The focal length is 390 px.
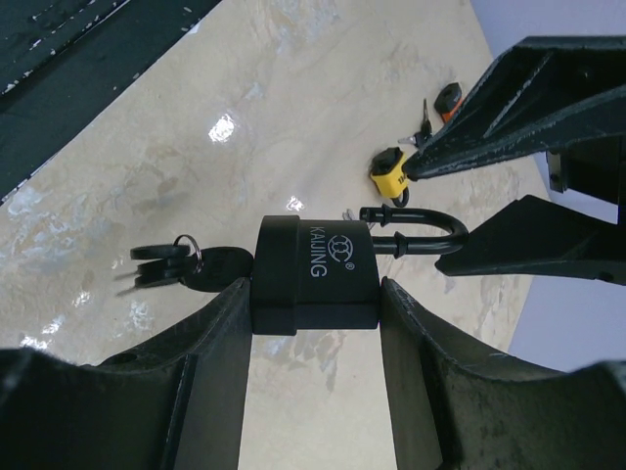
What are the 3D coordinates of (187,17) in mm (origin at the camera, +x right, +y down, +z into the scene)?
(-108, -180, 307)

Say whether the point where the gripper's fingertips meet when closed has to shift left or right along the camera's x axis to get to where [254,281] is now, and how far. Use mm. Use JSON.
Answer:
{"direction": "left", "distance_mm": 22}

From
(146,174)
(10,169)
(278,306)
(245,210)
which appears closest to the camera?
(278,306)

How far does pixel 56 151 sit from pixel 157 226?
0.083 metres

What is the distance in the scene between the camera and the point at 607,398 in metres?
0.034

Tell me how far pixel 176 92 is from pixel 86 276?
0.155m

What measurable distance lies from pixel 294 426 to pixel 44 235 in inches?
11.25

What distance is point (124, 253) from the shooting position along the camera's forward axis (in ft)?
0.932

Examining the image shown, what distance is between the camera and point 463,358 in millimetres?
73

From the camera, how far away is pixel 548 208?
0.213 meters

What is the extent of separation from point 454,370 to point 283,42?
1.221 feet

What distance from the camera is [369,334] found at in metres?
0.458

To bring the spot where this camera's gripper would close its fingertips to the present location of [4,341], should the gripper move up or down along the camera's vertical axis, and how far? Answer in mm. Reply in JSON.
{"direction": "down", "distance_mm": 46}

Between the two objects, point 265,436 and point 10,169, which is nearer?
point 10,169

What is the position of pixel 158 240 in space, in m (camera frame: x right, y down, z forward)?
(-0.126, 0.000, 0.299)

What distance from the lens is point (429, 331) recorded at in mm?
91

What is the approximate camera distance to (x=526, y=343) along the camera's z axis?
2.282 ft

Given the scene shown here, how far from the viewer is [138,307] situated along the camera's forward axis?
0.957ft

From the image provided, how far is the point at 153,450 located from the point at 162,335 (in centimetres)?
3.4

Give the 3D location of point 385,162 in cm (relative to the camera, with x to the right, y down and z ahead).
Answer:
(7.3, -8.8, 43.1)

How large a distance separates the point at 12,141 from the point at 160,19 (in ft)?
0.462

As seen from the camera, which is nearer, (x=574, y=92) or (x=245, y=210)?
(x=574, y=92)

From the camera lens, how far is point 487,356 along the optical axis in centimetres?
7.4

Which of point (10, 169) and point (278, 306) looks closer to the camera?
point (278, 306)

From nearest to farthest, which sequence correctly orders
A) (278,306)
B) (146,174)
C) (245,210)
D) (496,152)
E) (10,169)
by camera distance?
(278,306), (496,152), (10,169), (146,174), (245,210)

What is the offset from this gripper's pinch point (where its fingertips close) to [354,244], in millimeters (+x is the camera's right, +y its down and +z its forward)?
(15, -17, 5)

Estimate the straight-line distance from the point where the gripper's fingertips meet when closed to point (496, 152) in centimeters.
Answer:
9.4
